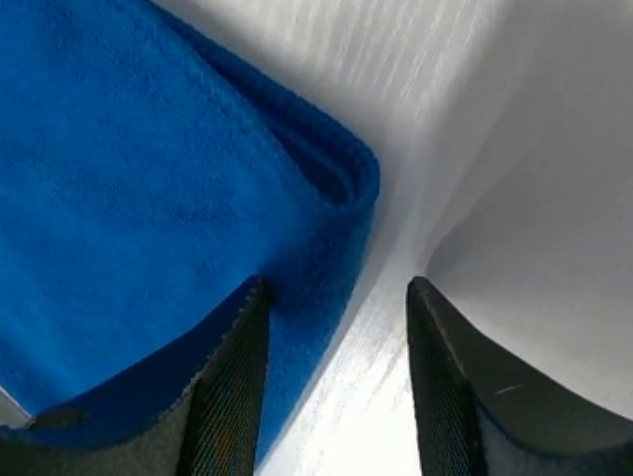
- Estimate the camera's range to the surface at <121, 177>. Reply in plain English.
- 18.3 cm or so.
- From the camera's point of view, how much farther is the surface at <312, 468> than the surface at <180, 445>? Reply in plain English.
- Just about 12.8 cm.
- Compute the norm of the vector from the surface at <462, 340> to the surface at <312, 468>. Reply in plain English.
- approx 11.1 cm
